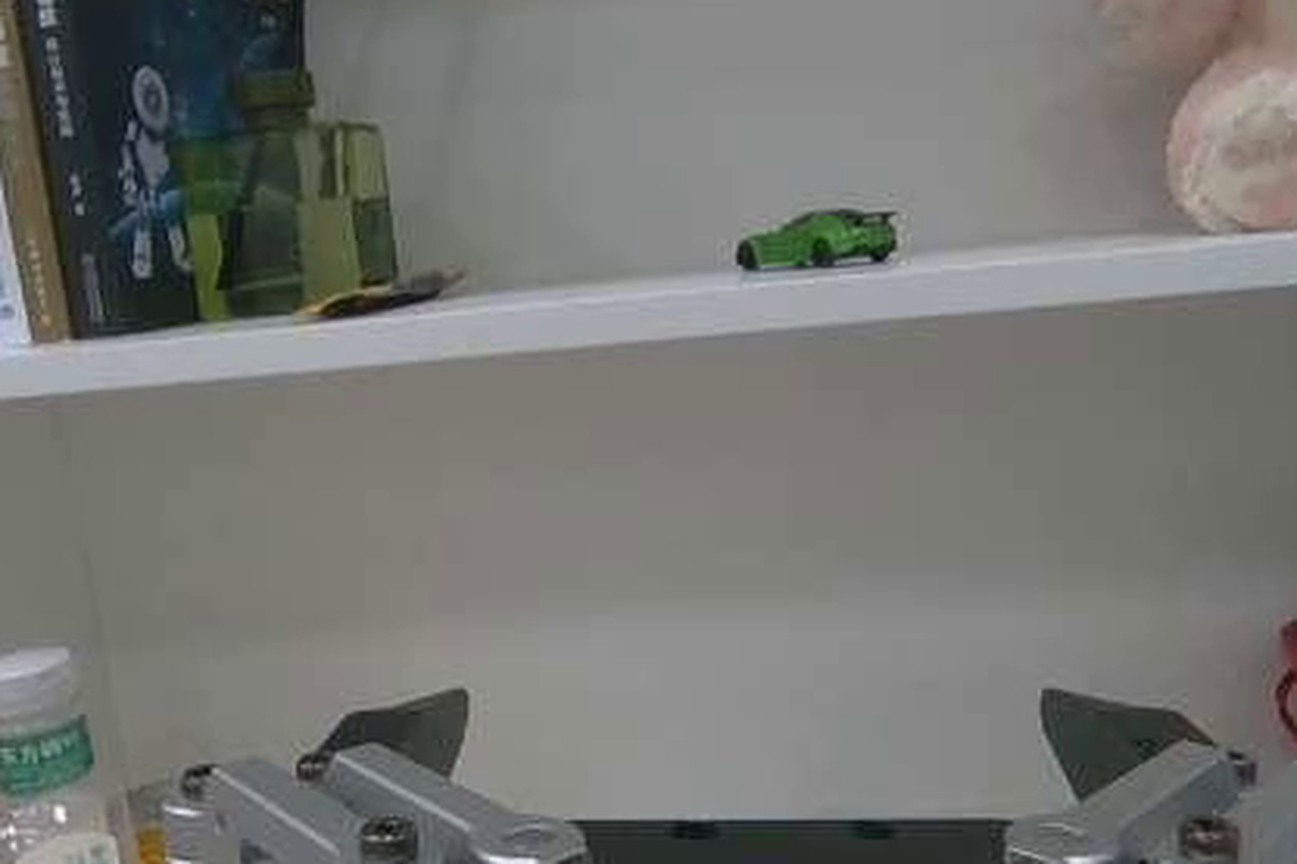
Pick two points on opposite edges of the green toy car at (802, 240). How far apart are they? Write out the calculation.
True span ≈ 7.5 cm
Endpoints: (739, 245), (897, 233)
Apparent span = √((897 - 739)² + (245 - 233)²) = 158 px
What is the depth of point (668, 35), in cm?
67.7
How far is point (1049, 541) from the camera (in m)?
0.709
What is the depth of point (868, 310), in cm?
46.2
